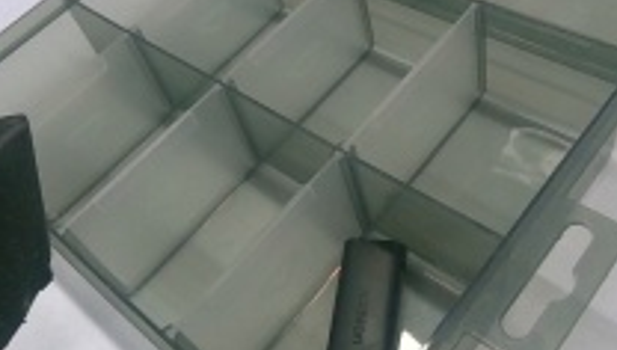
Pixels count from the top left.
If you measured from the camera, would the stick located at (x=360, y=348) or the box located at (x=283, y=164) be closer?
the stick
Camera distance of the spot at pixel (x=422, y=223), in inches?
approximately 7 in
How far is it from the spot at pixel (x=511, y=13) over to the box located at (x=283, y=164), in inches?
approximately 3 in
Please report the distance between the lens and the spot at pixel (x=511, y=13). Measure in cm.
approximately 18 cm
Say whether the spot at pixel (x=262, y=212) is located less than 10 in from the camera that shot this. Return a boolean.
true
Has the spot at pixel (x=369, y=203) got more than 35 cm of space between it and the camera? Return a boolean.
false
